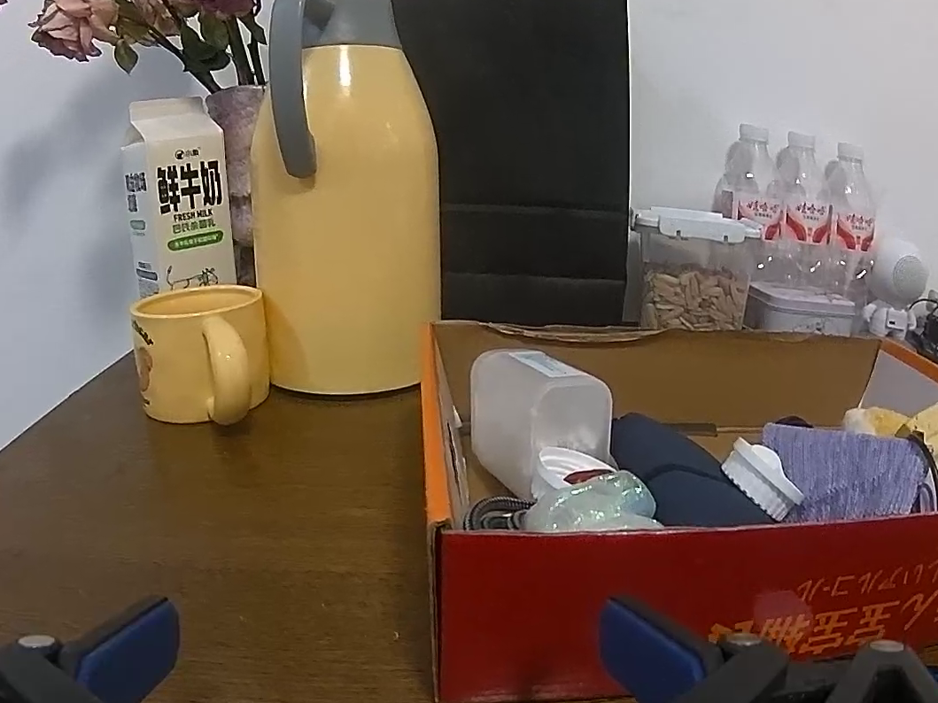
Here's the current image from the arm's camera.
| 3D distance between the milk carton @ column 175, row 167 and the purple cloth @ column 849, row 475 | 50.9 centimeters |
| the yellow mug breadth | 9.0 centimeters |
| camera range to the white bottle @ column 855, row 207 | 55.4 centimeters |
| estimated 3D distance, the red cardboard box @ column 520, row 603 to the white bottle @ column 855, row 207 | 66.4 centimeters |
